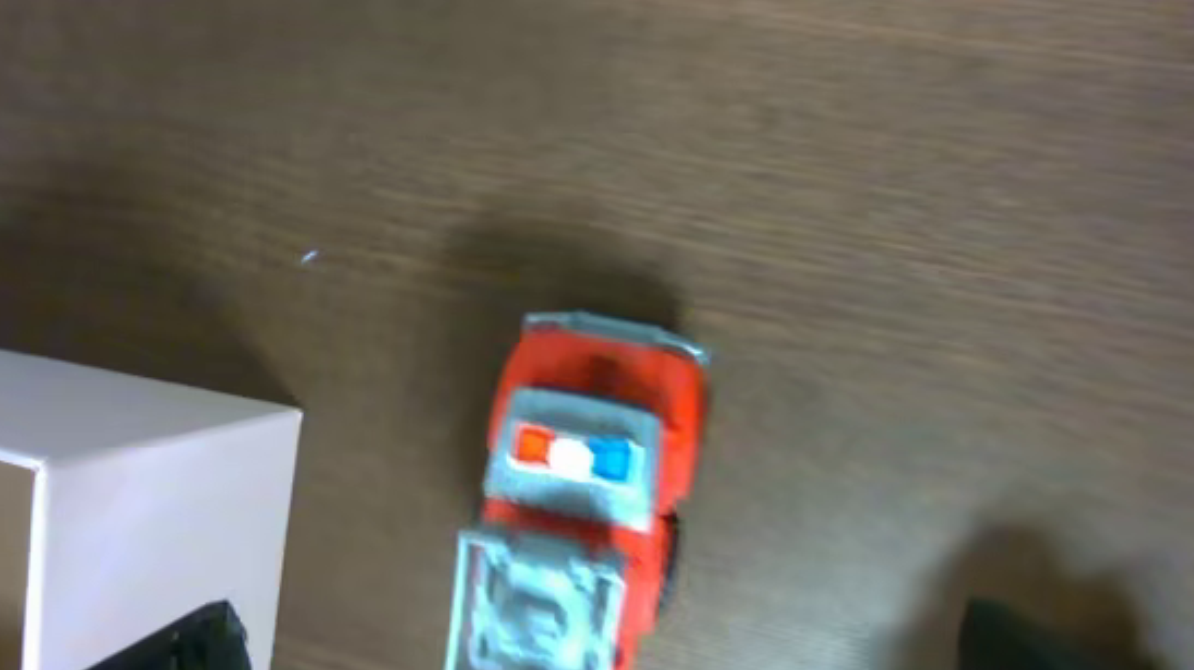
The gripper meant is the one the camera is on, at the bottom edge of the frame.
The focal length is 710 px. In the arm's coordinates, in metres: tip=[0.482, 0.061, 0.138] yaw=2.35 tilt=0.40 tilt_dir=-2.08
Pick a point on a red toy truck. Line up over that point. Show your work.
Red toy truck: at (568, 551)
Going straight down, the gripper lands at: (620, 518)
Gap right in the image ≈ -0.011 m
Gap up in the image ≈ -0.006 m
Image right, in the arm's axes = (cos(yaw), sin(yaw)) = (cos(2.35), sin(2.35)) = (-0.703, 0.711)
Image up, in the arm's axes = (-sin(yaw), cos(yaw)) = (-0.711, -0.703)
Move = gap right × image right + gap up × image up = -0.011 × (-0.703, 0.711) + (-0.006) × (-0.711, -0.703) = (0.012, -0.004) m
New position = tip + move = (0.482, 0.061) + (0.012, -0.004) = (0.494, 0.057) m
Distance to move = √(0.012² + (-0.004)²) = 0.013 m
Lined up before the move (within 0.02 m)? 0.013 < 0.02, so yes
